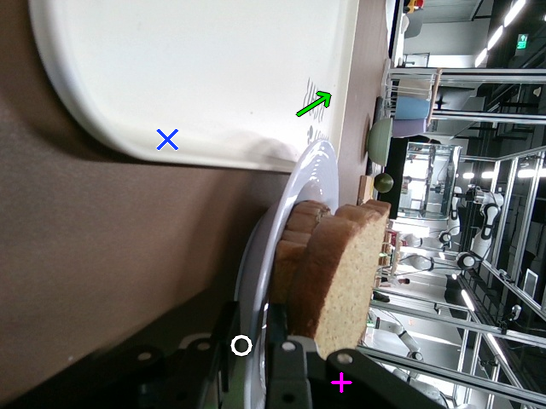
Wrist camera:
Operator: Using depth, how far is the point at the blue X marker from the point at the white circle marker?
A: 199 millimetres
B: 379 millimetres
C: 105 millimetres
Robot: C
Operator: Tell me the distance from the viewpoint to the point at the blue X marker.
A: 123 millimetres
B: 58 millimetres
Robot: A
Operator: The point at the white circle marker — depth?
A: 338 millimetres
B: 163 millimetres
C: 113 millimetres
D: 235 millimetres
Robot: B
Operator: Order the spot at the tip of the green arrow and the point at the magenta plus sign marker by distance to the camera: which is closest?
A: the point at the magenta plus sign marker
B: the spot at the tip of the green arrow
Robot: A
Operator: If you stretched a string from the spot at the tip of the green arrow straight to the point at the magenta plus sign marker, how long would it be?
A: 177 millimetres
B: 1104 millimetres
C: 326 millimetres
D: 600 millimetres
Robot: C
